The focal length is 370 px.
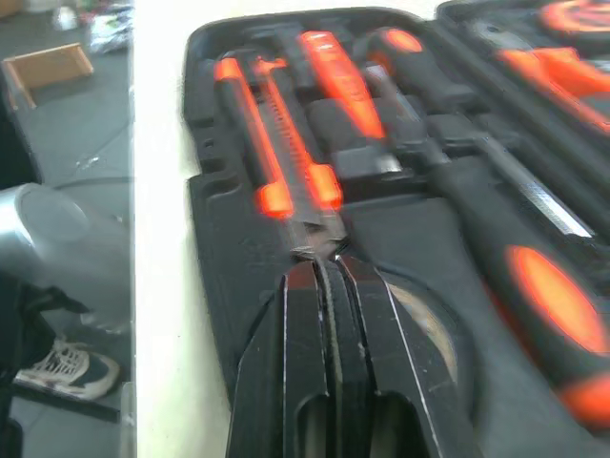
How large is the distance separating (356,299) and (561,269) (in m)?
0.073

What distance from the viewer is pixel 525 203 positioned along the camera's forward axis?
13.7 cm

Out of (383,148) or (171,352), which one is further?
(383,148)

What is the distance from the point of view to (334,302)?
7.2 cm

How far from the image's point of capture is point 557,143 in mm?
148

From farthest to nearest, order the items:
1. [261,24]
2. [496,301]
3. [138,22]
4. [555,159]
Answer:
[138,22], [261,24], [555,159], [496,301]

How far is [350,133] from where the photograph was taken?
0.158 meters

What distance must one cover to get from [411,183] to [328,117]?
48 millimetres

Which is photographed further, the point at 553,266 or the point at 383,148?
the point at 383,148

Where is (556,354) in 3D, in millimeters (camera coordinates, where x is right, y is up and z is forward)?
(62, -31, 90)

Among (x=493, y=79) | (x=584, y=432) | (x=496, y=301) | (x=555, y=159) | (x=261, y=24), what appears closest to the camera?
(x=584, y=432)

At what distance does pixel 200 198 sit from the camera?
5.27 inches

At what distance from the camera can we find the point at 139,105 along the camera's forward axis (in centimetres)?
22.0

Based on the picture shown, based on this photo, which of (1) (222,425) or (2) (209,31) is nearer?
(1) (222,425)

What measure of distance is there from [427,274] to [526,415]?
0.042 m

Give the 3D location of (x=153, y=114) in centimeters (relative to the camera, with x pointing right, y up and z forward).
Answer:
(-8.5, 6.4, 21.4)

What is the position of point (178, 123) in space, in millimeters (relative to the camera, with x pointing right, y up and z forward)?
(-69, 57, 208)

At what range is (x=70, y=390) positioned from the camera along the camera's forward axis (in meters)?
0.735

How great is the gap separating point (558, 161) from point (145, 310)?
16.5 centimetres

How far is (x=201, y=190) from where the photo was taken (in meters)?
0.136

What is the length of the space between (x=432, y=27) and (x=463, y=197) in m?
0.143

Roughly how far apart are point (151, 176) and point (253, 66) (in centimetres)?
7.8

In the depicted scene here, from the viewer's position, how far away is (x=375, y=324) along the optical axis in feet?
0.216
